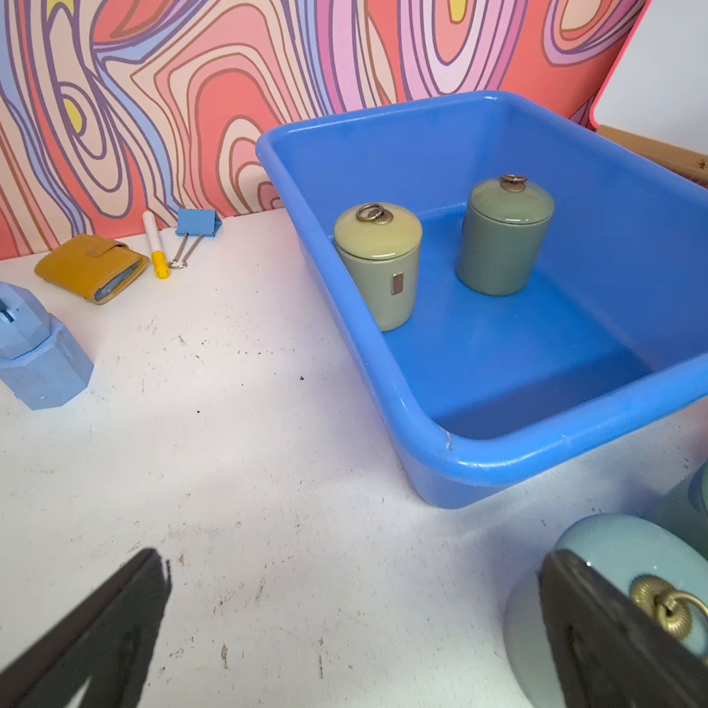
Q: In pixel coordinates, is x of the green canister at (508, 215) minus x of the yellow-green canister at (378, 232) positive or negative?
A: Positive.
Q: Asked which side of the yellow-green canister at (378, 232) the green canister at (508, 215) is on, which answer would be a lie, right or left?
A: Left.
